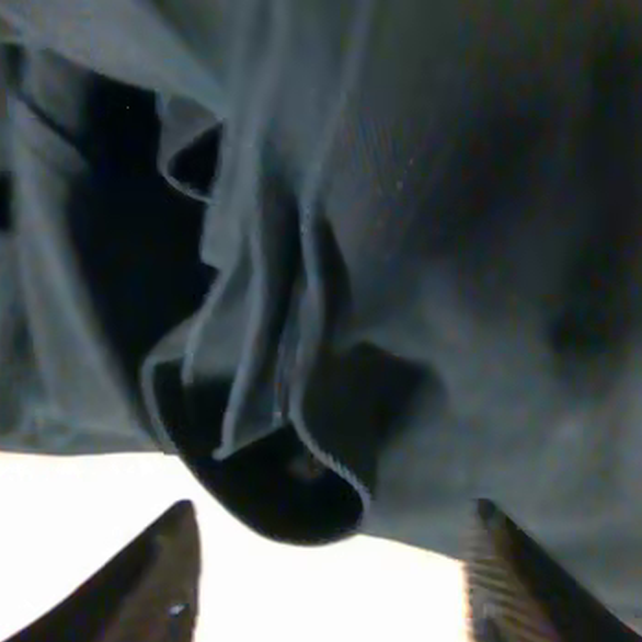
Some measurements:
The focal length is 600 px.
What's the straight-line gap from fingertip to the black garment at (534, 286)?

About 0.066 m

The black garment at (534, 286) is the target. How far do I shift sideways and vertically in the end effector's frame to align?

Right by 0.041 m, then up by 0.028 m

